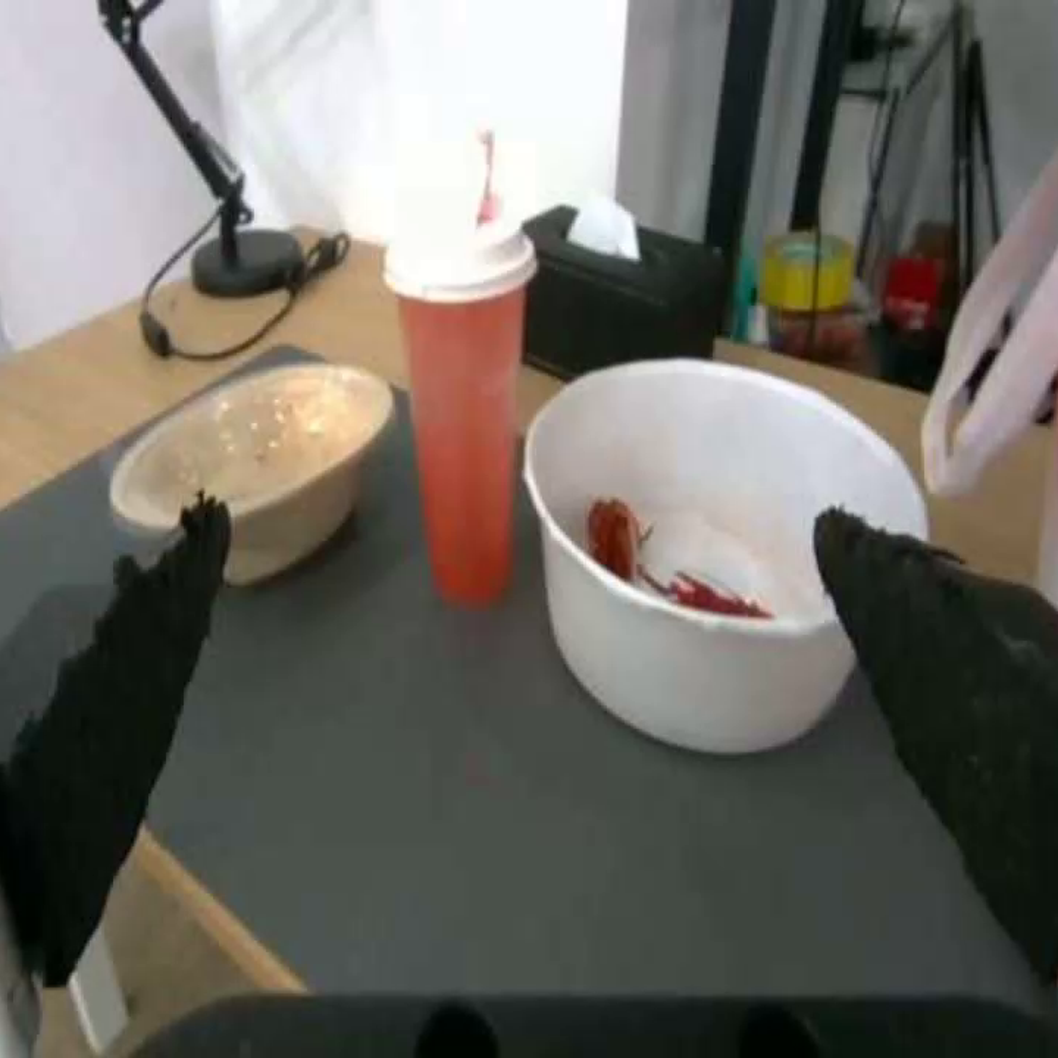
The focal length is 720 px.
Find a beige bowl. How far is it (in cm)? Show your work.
Pixel: (252, 457)
Edge pixels: (180, 409), (352, 507)
Size in pixels = √((352 − 180)² + (507 − 409)²) = 198 px
True size ≈ 14.8 cm
Depth = focal length × true size ÷ size in pixels = 720 × 14.8 ÷ 198 = 53.8 cm
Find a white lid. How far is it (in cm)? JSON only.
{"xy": [457, 266], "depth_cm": 40.3}
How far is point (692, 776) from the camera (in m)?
0.406
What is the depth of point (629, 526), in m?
0.511
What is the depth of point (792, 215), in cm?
133.3
